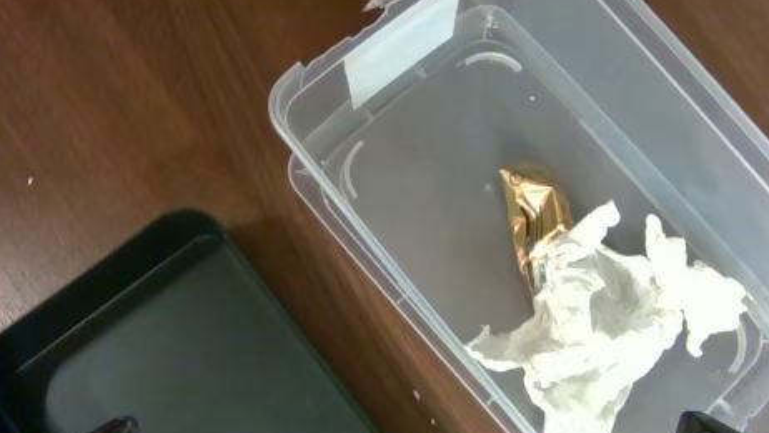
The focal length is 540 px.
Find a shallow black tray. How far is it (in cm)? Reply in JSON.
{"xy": [167, 343], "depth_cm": 33.6}
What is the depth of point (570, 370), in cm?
29.1
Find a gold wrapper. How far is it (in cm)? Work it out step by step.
Location: (536, 202)
Opposite edges: (511, 233), (572, 222)
Span in the image = √((572 − 511)² + (233 − 222)²) = 62 px
Actual span ≈ 3.8 cm
Depth = focal length × actual span ÷ span in the image = 540 × 3.8 ÷ 62 = 33.1 cm
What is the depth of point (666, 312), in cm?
32.6
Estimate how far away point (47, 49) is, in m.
0.357
